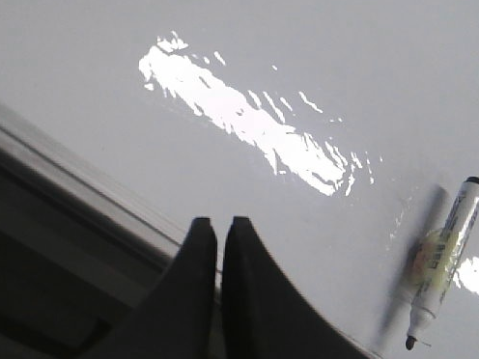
Verify: width of the marker > 4 cm? Write 1 for yes and 0 for no.
=> 0
Measure the marker for me, longest side. Give it in centimetres. Reply in plain English.
=> I'd say 13.0 cm.
depth of the marker
Give it in centimetres. Reply in plain English.
=> Roughly 31.3 cm.
